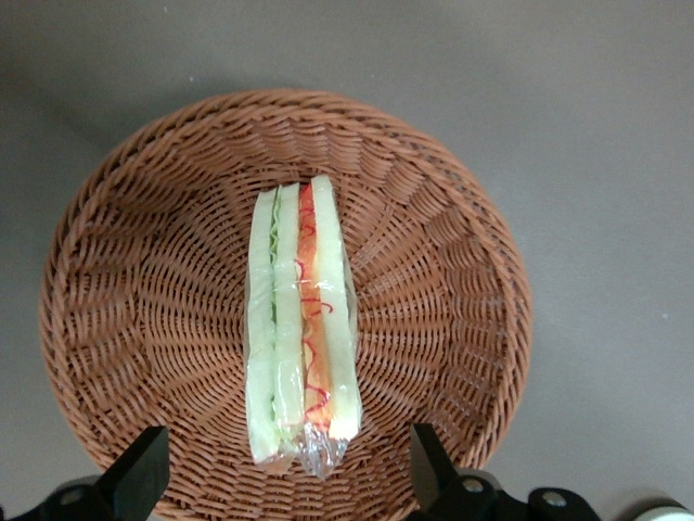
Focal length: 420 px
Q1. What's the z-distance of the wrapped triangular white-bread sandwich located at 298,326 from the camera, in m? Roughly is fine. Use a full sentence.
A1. Measured from the camera, the wrapped triangular white-bread sandwich located at 298,326 is 0.20m away.

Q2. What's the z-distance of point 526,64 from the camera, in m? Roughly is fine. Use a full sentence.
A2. Measured from the camera, point 526,64 is 0.27m away.

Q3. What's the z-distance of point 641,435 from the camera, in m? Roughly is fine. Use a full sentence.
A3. Measured from the camera, point 641,435 is 0.33m away.

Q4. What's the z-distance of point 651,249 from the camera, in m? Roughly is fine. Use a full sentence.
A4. Measured from the camera, point 651,249 is 0.30m away.

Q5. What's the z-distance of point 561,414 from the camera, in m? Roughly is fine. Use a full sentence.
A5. Measured from the camera, point 561,414 is 0.32m away.

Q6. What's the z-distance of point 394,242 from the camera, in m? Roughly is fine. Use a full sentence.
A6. Measured from the camera, point 394,242 is 0.27m away.

